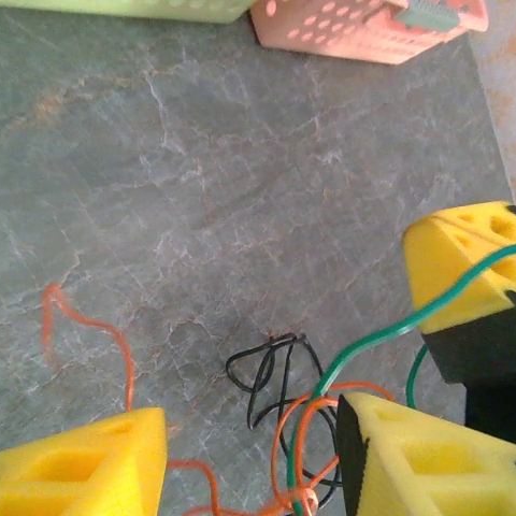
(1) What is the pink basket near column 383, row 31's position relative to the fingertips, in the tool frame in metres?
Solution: right by 0.099 m / up by 0.089 m / forward by 0.293 m
